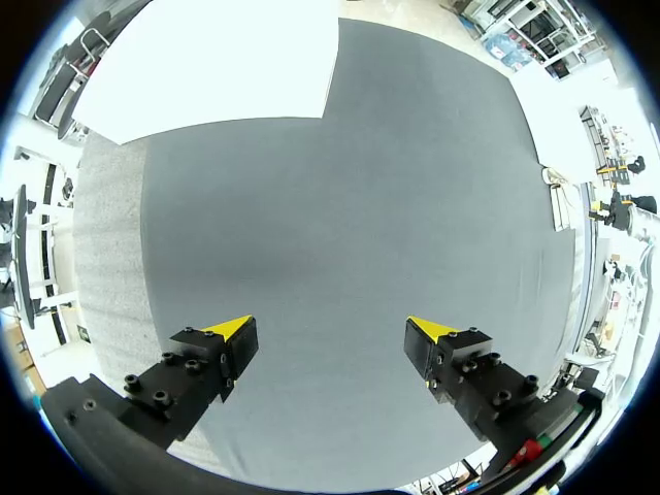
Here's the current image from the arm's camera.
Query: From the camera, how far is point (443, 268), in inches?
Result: 12.2 inches
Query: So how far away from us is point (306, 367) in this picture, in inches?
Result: 11.2 inches
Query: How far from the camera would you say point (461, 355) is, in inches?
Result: 2.5 inches
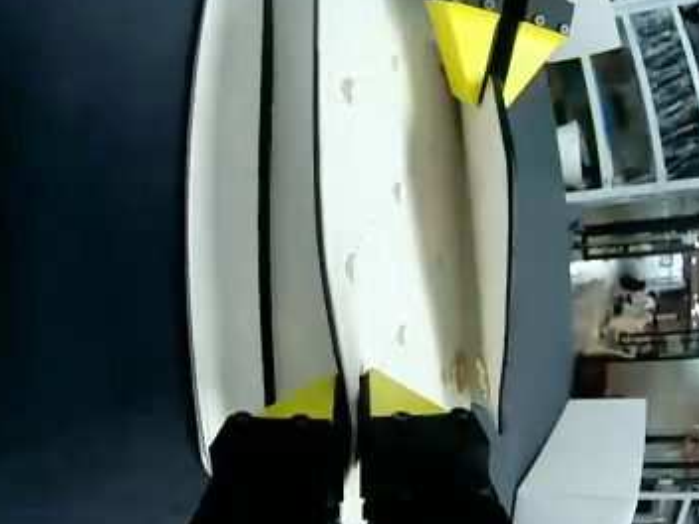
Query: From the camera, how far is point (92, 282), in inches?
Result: 4.2 inches
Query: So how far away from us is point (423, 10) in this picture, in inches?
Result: 5.9 inches
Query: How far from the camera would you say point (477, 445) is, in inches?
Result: 3.1 inches
